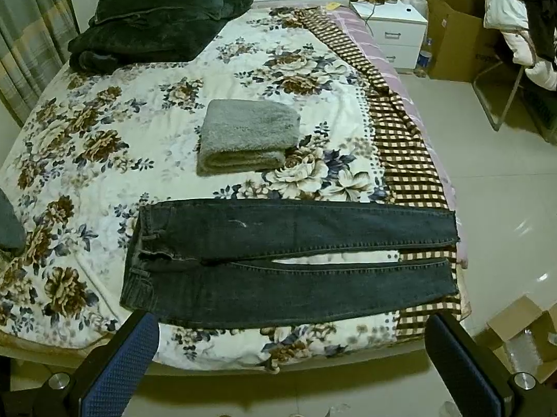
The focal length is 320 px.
object width the jeans at (203,266) (mm): 325
proximity winner the jeans at (203,266) vs the floral bedspread at (102,148): jeans
straight-line distance the floral bedspread at (102,148) to the jeans at (203,266) (mm): 627
